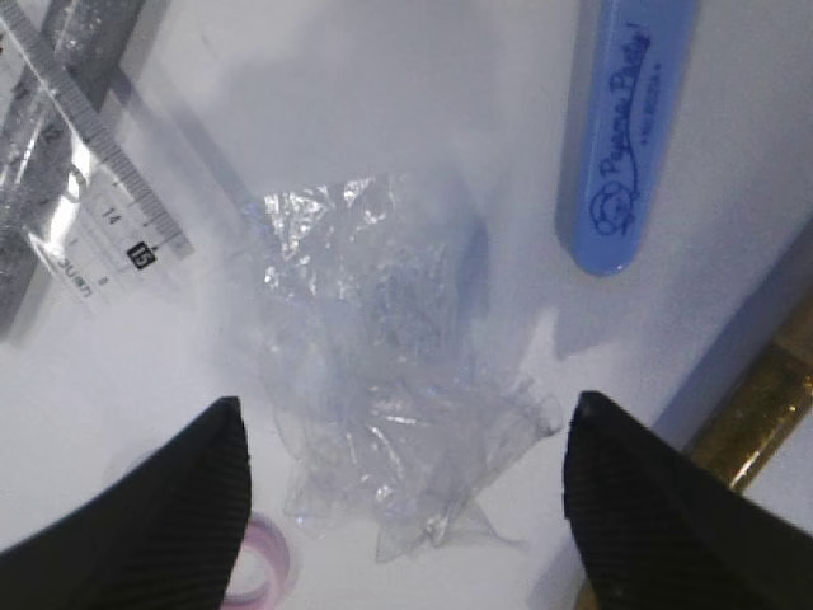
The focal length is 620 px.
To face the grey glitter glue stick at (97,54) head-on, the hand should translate 0.063 m to the left and 0.062 m up.
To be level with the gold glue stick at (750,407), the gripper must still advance 0.017 m.
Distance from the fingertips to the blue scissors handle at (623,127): 0.074 m.
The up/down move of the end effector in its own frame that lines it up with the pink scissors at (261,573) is 0.073 m down.
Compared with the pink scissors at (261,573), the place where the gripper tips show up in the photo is higher.
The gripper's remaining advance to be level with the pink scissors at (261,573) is 0.027 m.
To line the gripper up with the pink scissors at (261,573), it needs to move 0.039 m to the left.
